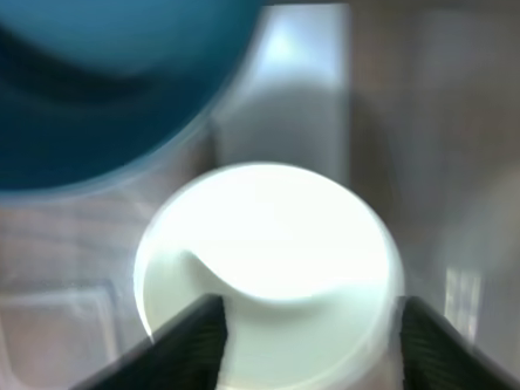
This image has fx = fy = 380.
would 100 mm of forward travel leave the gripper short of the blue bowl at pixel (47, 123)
No
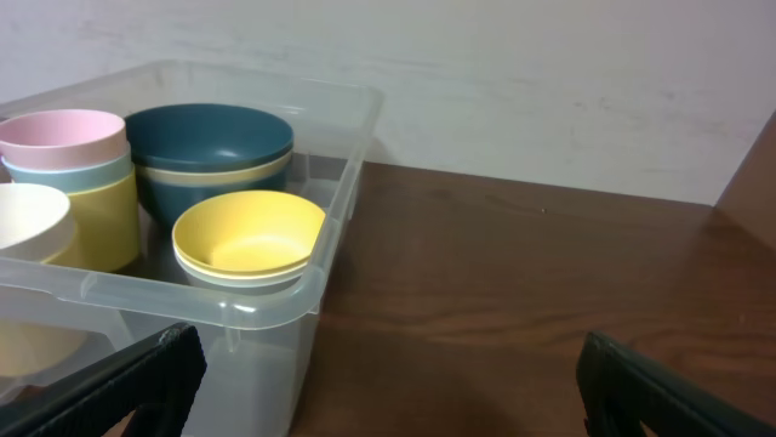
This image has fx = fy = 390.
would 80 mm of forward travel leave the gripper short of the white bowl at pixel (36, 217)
Yes
